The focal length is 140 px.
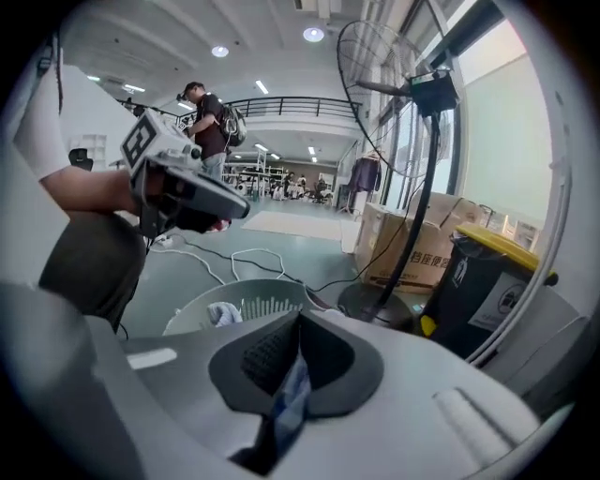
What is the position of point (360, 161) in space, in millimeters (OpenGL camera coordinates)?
(1327, 1680, -2601)

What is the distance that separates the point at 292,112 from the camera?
380.9 cm

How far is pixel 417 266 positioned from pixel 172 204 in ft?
3.514

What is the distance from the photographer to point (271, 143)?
5.062 m

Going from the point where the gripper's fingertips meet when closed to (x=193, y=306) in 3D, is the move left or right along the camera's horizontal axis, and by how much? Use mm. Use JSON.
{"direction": "left", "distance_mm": 210}

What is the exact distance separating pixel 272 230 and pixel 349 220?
1.656 metres

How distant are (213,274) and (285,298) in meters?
0.605

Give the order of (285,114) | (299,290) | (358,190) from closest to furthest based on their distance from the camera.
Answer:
(299,290), (358,190), (285,114)

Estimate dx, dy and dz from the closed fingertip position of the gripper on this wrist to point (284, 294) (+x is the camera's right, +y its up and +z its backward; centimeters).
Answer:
(-2.7, -9.0, -26.0)

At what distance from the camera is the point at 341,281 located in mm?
857

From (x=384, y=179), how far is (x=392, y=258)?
240.1 centimetres

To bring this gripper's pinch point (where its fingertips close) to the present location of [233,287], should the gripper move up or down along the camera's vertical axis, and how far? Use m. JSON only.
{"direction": "down", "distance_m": 0.060}

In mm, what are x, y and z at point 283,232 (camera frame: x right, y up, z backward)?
(-150, 108, -1560)

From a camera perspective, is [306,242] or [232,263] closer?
[232,263]

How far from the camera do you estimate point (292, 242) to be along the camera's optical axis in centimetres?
132.4

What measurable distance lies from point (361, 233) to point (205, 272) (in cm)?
112.7

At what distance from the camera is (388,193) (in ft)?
7.405

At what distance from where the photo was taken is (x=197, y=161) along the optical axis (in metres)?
0.166

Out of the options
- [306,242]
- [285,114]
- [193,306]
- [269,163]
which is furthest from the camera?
[269,163]

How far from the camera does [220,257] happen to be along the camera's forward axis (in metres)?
0.940

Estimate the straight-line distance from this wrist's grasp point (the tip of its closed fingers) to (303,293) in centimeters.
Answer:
25.5

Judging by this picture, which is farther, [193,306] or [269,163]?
[269,163]

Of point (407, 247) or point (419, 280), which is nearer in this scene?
point (407, 247)

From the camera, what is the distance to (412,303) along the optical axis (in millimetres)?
681

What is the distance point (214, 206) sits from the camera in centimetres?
14.5

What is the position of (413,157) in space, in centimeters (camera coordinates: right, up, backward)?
(158.6, 115.3, -143.3)

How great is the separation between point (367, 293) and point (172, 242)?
154.1cm
